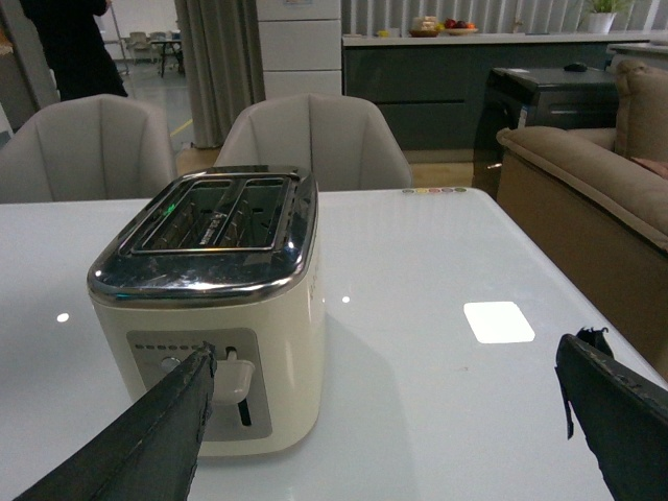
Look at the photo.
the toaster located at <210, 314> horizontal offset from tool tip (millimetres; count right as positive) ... -84
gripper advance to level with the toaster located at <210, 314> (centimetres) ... 12.2
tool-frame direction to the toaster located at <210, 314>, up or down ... down
